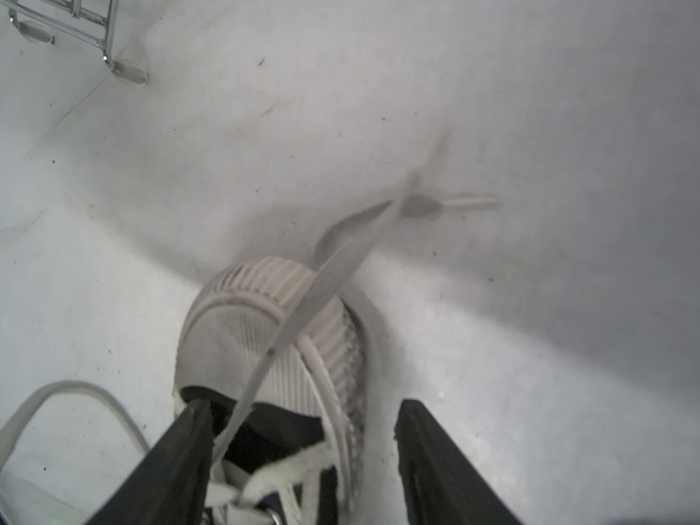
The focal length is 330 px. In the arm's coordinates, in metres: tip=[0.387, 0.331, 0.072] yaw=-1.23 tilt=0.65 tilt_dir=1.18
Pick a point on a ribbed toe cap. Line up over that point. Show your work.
Ribbed toe cap: at (254, 333)
Where the gripper would land: (332, 391)
Offset right in the picture ≈ -0.030 m
Offset up in the picture ≈ 0.015 m
Picture right, in the arm's axes = (cos(yaw), sin(yaw)) = (cos(-1.23), sin(-1.23)) = (0.334, -0.942)
Picture up, in the arm's axes = (-sin(yaw), cos(yaw)) = (0.942, 0.334)
Move = offset right × picture right + offset up × picture up = -0.030 × (0.334, -0.942) + 0.015 × (0.942, 0.334) = (0.004, 0.033) m
New position = tip + move = (0.387, 0.331) + (0.004, 0.033) = (0.391, 0.364) m
Distance to move = √(0.004² + 0.033²) = 0.033 m
Lined up already (within 0.02 m)? 0.033 ≥ 0.02, so no
